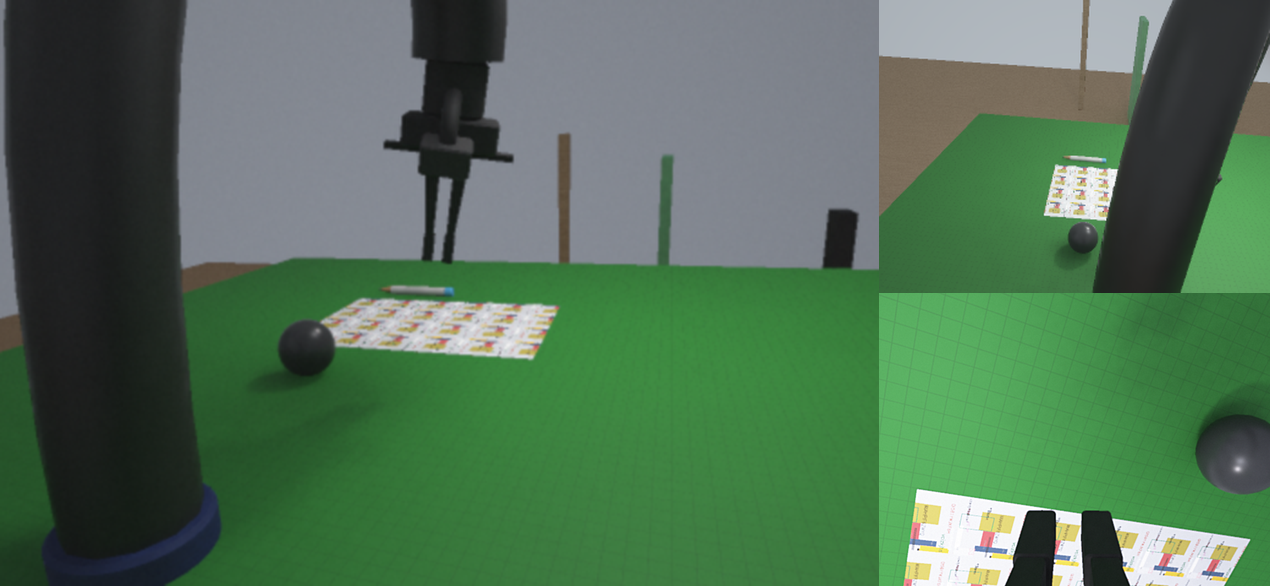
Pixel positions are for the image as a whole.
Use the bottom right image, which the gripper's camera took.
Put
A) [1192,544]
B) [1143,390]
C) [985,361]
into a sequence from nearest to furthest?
1. [985,361]
2. [1143,390]
3. [1192,544]

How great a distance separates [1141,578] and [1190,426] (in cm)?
15.2

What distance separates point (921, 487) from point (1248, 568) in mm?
315

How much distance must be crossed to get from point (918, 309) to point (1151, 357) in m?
0.148

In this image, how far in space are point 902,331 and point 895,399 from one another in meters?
0.042

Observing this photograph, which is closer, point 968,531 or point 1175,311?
point 1175,311

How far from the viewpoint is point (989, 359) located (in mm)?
183

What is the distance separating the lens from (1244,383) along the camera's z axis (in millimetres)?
220

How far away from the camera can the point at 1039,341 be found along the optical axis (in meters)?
0.184

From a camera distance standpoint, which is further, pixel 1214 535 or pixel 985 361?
pixel 1214 535

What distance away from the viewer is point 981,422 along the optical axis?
0.197 m

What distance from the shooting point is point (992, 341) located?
0.180 m

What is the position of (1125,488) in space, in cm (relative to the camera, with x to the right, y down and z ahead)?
(4.1, 4.0, 23.6)

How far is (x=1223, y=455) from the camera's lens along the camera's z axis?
0.188 meters

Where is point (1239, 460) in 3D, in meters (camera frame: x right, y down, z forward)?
(0.103, 0.013, 0.182)

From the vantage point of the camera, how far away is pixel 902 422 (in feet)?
0.617

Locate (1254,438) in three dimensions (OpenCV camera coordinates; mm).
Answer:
(112, -1, 182)

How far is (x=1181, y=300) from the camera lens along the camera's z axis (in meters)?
0.190

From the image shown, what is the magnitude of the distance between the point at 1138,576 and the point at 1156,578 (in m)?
0.020

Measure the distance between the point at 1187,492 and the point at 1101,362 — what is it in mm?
135

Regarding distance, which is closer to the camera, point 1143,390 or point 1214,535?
point 1143,390

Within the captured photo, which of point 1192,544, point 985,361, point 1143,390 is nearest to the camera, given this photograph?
point 985,361

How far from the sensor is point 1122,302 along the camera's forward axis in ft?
0.604
